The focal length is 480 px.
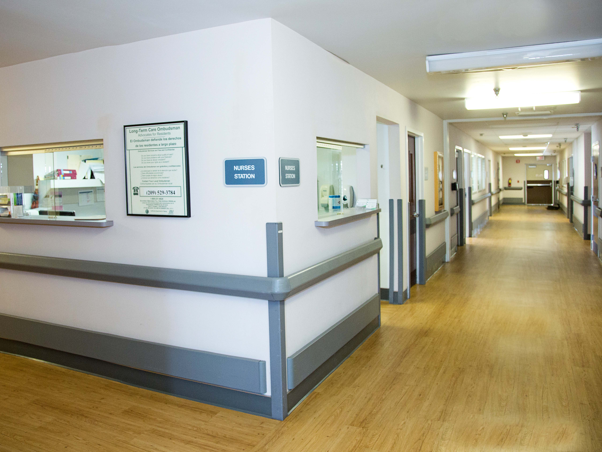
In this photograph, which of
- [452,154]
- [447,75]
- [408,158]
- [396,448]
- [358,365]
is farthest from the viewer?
[452,154]

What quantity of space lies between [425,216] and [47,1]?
547 cm

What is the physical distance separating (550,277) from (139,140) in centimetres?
628

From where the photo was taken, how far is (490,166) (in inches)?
713

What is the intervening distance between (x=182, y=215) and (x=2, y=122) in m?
2.13

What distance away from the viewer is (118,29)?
3150 mm

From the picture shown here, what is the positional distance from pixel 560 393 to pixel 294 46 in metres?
3.02

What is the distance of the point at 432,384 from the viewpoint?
3.57 m

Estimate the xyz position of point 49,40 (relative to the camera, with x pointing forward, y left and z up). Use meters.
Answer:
(3.40, 1.77, 1.30)

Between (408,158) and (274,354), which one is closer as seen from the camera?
(274,354)

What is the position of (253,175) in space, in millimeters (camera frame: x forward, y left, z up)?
(3040, 300, 318)

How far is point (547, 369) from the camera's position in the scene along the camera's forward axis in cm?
379

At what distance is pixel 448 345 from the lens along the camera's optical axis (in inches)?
173

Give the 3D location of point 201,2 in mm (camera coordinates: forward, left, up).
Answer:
(2695, 558, 1246)

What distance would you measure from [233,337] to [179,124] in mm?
1469

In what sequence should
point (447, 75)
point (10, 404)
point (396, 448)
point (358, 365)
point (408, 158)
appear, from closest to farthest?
1. point (396, 448)
2. point (10, 404)
3. point (358, 365)
4. point (447, 75)
5. point (408, 158)

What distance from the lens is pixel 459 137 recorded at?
10.4 m

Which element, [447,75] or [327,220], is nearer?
[327,220]

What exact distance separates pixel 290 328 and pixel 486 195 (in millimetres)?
13462

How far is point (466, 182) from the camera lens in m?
12.0

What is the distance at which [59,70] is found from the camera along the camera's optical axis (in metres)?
3.82

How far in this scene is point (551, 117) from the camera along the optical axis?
7987mm

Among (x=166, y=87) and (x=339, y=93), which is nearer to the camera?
(x=166, y=87)
